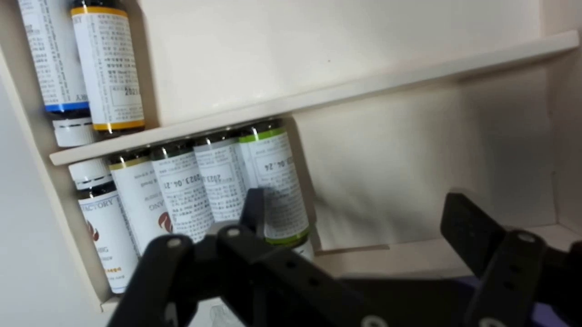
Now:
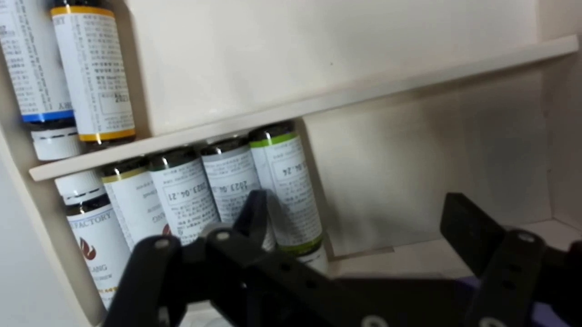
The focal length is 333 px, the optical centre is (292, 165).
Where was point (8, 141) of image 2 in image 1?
[32, 127]
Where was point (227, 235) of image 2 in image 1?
on the gripper
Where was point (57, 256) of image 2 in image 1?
[70, 233]
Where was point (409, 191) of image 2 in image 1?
[402, 189]
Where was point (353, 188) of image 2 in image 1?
[346, 184]
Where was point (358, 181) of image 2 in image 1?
[351, 177]
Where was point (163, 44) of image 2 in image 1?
[170, 43]
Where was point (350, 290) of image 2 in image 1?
on the gripper
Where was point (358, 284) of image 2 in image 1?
on the gripper
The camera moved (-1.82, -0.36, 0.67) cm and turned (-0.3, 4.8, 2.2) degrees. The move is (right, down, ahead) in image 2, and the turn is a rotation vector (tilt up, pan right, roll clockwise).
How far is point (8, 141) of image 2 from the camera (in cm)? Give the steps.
Same point in image 1: (32, 127)
Lens distortion: small
Corrected for the turn = (32, 127) rotated by (0.3, -4.8, -2.2) degrees = (-18, 134)
Shift in x = -18 - 8 = -26 px
Pixels from centre = -18 - 292 = -310 px
Depth = (focal length * move right - pixels from centre * move ahead) / shift = (333 * (-1.82) - (-310) * 0.67) / (-26) = (-606.06 - (-207.7)) / (-26) = -398.36 / (-26) = 15.3 cm
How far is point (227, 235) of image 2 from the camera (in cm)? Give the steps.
Same point in image 1: it moves with the camera, so can't triangulate
Depth ~ 11.3 cm
